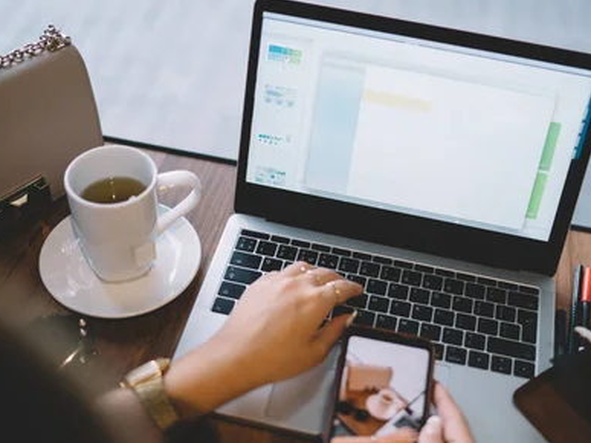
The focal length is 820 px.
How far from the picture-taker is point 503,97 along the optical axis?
869mm

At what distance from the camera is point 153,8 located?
6.73 feet

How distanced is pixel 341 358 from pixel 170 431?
182mm

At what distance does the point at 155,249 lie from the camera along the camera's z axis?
3.06 feet

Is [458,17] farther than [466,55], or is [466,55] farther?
[458,17]

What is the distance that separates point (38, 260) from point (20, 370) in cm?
57

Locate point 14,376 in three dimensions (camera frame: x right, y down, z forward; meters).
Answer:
(-0.14, 0.08, 0.41)

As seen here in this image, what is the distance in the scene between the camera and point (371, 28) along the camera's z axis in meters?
0.87

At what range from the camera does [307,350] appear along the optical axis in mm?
840

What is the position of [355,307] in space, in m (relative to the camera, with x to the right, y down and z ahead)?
(0.07, 0.10, 0.92)

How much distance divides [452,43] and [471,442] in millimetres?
404

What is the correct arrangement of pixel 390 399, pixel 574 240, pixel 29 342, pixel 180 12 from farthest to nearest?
1. pixel 180 12
2. pixel 574 240
3. pixel 390 399
4. pixel 29 342

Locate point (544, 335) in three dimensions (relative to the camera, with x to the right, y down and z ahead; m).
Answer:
(0.28, 0.13, 0.90)

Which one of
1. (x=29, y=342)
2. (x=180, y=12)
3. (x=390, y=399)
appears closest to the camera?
(x=29, y=342)

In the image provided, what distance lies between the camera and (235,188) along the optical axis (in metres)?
0.98

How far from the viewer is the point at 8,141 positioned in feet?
3.00

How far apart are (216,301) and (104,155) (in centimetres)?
20

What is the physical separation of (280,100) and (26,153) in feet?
0.97

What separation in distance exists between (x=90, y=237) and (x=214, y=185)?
24 centimetres

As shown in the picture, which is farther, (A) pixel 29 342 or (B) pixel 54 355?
(B) pixel 54 355

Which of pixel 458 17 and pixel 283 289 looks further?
pixel 458 17

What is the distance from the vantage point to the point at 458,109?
88 cm

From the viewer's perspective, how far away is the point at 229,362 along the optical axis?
81 centimetres
